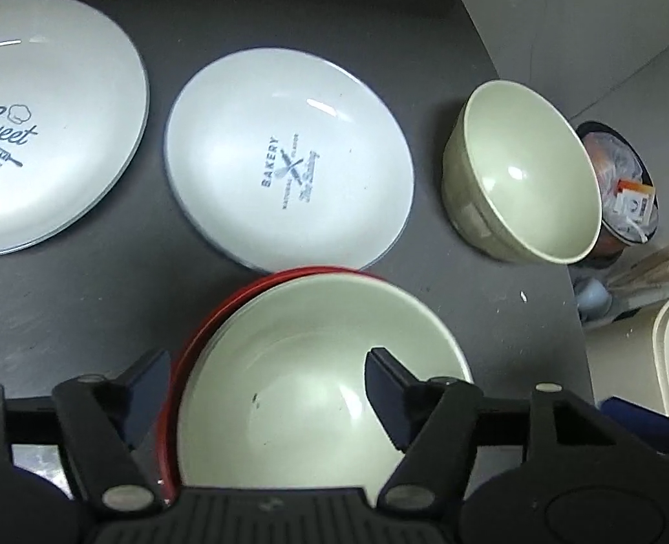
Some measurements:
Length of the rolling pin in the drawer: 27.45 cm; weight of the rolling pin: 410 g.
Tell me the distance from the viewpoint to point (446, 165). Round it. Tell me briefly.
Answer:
The estimated depth of point (446, 165) from the camera is 0.36 m.
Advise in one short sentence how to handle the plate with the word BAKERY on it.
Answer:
Grip it gently by the rim and keep it level, as it could chip or break if dropped.
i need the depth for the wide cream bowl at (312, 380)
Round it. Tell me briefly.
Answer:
The estimated depth of the wide cream bowl at (312, 380) from the camera is 0.28 m.
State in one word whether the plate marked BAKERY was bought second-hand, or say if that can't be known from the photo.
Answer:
Unknown
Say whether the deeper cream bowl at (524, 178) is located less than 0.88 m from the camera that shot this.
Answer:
yes
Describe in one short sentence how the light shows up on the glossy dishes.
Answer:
The light leaves small bright reflections on the shiny dishes.
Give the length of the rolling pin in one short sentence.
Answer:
The rolling pin is 27.45 cm long.
